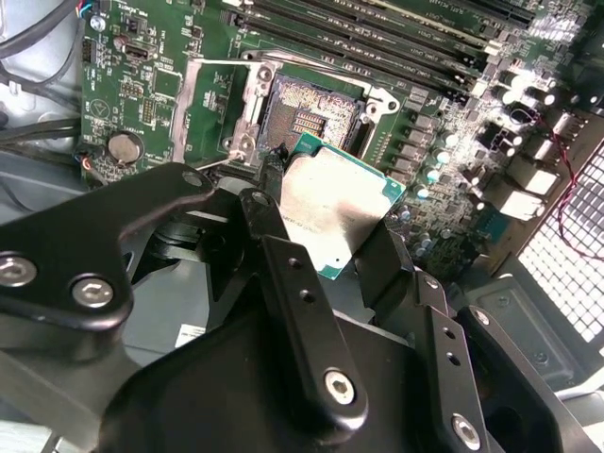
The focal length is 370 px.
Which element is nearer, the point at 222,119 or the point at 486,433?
the point at 486,433

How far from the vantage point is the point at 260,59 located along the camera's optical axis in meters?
0.220

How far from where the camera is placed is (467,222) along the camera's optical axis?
0.937 feet

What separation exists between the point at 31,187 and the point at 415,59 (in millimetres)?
264

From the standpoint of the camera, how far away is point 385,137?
25.1 cm

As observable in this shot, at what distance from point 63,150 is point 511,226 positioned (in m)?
0.330

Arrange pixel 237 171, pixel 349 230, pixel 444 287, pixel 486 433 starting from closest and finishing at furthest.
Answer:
1. pixel 486 433
2. pixel 349 230
3. pixel 237 171
4. pixel 444 287

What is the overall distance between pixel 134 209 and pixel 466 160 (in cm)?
23.6

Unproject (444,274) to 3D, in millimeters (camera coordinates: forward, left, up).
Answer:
(312, -120, -42)

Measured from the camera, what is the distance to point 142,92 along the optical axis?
23.4cm

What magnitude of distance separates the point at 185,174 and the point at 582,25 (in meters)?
0.247

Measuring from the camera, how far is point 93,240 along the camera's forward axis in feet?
0.243

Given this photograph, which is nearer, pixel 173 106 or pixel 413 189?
pixel 173 106

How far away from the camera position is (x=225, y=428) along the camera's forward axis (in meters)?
0.058

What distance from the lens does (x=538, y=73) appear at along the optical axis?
0.229 meters

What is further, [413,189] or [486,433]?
[413,189]

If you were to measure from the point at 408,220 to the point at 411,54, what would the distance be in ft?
0.379

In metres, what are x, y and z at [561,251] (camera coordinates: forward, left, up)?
(0.227, -0.160, -0.017)

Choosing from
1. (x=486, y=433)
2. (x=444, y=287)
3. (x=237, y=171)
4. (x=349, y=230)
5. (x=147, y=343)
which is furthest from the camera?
(x=444, y=287)

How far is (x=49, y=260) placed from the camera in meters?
0.066

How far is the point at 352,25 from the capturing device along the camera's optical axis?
0.212 metres

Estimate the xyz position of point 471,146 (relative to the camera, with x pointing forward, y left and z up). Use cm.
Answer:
(25.5, -11.7, 5.3)
